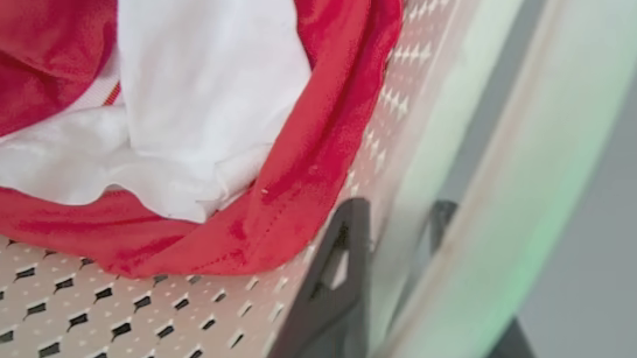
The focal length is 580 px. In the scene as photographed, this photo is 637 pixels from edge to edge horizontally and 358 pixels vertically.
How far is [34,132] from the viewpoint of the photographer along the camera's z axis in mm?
209

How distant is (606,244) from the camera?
0.346 meters

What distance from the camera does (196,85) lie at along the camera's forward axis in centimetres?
19.9

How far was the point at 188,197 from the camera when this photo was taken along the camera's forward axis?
0.206 meters

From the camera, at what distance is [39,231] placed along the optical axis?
0.211 m

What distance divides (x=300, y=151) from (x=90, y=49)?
0.080 m

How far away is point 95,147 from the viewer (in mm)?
208

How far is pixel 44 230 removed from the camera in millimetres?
211

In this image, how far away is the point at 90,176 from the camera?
209 mm

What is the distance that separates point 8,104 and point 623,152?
1.121 feet

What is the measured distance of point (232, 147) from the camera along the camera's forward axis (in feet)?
0.669

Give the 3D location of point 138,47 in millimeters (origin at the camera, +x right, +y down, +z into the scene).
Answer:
(-57, -42, 192)

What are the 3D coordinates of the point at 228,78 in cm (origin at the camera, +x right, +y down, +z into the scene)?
(-3.0, -3.4, 19.9)

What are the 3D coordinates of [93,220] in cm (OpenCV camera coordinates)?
(-7.8, 1.5, 21.2)
